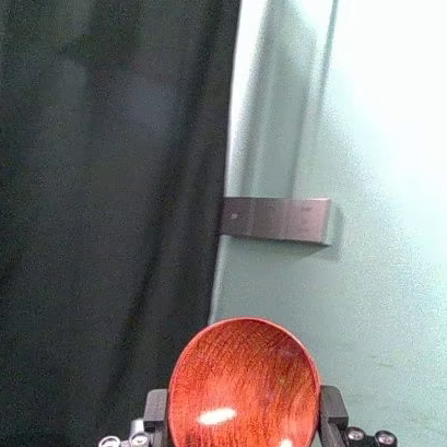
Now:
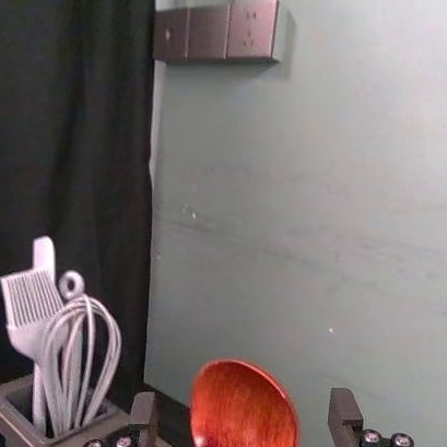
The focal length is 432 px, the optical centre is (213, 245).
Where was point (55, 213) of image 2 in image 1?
[124, 358]
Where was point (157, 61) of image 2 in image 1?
[223, 236]
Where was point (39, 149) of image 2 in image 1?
[118, 304]
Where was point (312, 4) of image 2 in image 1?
[356, 203]
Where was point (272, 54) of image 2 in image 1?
[323, 239]
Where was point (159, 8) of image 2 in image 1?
[227, 195]
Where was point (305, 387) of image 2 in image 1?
out of view
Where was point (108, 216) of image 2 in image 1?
[168, 366]
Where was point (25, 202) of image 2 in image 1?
[99, 350]
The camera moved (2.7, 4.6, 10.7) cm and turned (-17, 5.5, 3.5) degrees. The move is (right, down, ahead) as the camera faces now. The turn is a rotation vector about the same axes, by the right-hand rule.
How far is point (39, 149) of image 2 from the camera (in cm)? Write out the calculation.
Match in image 1: (118, 304)
Lens distortion: small
With the camera's turn undone = (118, 304) rotated by (17, -5.5, -3.5) degrees = (73, 182)
Shift in x = 73 - 39 = 34 px
Pixels from centre = 73 - 213 = -140 px
Depth = (focal length * move right - pixels from centre * move ahead) / shift = (432 * 2.7 - (-140) * 10.7) / 34 = (1166.4 - (-1498)) / 34 = 2664.4 / 34 = 78.4 cm
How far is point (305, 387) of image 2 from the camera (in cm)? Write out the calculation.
Match in image 1: out of view, so can't triangulate
Depth by eye: about 79.2 cm
